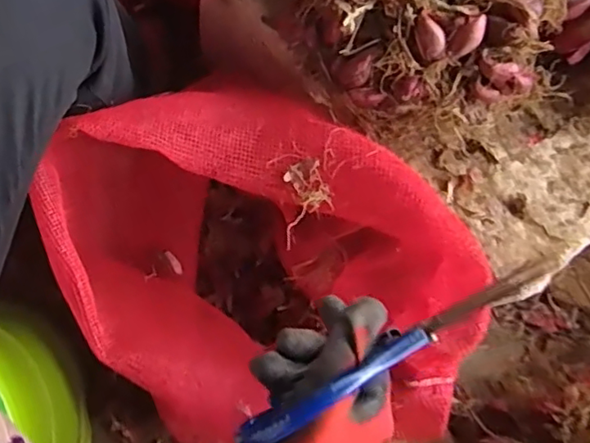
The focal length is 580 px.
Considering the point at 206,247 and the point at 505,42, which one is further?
the point at 206,247

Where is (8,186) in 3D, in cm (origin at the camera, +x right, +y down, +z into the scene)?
(-21.5, -2.5, 40.2)

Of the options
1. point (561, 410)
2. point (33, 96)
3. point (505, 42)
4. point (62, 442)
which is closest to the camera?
point (33, 96)

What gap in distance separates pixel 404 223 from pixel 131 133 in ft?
0.785

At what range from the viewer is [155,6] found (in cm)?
78.6

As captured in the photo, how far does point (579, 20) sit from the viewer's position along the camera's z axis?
54.8cm

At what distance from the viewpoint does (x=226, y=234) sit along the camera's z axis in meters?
0.697

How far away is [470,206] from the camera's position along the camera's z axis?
0.575 m

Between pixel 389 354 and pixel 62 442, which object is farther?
pixel 62 442

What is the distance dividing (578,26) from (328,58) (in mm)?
217

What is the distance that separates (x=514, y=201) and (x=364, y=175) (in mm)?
170

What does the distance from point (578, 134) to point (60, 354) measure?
648mm

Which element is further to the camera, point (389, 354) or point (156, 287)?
point (156, 287)

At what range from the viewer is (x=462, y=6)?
19.08 inches

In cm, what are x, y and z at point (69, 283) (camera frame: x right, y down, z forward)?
(-20.9, 5.7, 51.6)

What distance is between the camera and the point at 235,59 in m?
0.638

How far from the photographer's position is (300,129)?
0.512 metres

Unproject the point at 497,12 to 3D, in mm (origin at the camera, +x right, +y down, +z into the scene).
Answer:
(158, -171, 487)

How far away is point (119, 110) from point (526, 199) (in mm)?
383

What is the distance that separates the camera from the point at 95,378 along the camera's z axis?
2.559 feet

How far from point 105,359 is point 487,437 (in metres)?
0.531

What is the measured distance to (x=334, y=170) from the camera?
1.627 ft

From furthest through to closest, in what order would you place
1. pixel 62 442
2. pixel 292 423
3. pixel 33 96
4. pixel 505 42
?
pixel 62 442 > pixel 505 42 > pixel 33 96 > pixel 292 423
